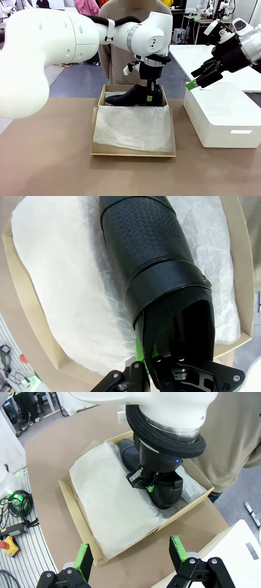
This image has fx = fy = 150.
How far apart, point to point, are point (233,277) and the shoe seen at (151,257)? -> 0.165 meters
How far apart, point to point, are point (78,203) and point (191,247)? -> 0.154 meters
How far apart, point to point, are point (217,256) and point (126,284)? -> 0.145 meters
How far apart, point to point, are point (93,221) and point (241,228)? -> 0.194 meters
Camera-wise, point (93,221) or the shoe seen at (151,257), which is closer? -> The shoe seen at (151,257), it seems.
